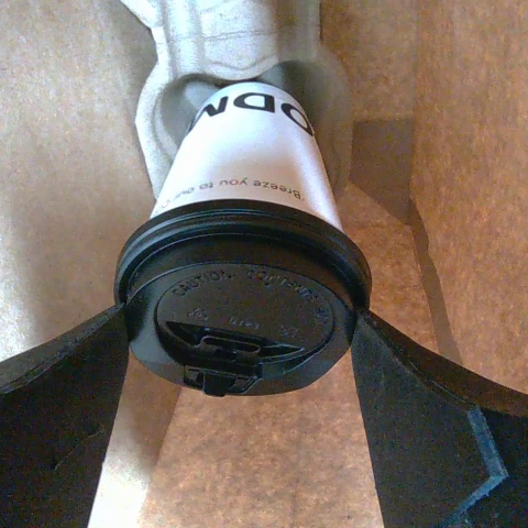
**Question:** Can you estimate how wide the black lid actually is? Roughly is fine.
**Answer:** 8 cm

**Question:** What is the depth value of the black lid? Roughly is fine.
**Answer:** 12 cm

